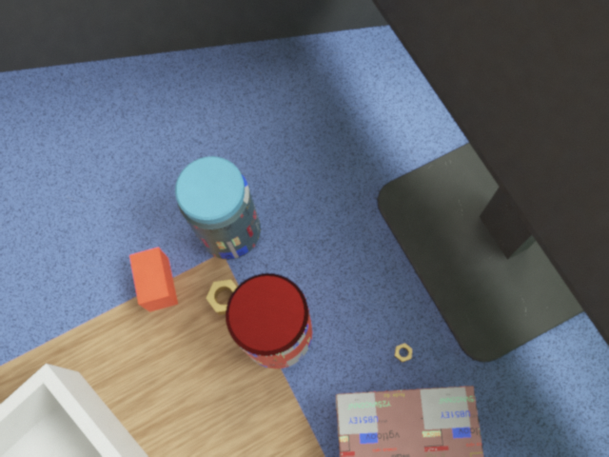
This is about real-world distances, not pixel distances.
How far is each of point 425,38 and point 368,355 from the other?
0.316 meters

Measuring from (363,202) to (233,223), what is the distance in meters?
0.176

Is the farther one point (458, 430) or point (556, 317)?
point (556, 317)

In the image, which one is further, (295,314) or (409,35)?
(409,35)

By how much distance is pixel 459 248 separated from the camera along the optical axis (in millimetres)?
642

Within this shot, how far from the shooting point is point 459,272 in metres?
0.633

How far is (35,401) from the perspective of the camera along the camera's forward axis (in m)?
0.566

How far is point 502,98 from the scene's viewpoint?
474mm

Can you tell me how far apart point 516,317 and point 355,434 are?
0.698 feet

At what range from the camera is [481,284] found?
0.628m

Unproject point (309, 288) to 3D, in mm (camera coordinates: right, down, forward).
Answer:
(6, 64, 645)

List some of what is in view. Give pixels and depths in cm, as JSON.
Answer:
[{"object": "block", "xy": [153, 280], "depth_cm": 61.3}, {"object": "jar", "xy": [218, 207], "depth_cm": 54.3}, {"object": "can", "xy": [269, 320], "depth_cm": 52.3}, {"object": "monitor", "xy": [535, 153], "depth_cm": 46.7}]

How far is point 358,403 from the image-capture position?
536 millimetres

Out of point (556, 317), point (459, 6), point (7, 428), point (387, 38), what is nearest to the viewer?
point (459, 6)

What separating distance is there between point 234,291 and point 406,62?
1.231 feet

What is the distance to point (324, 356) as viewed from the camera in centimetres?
62.0

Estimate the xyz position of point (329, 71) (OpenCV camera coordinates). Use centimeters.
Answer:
(3.1, -19.1, 73.3)

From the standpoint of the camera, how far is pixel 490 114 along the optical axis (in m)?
0.504
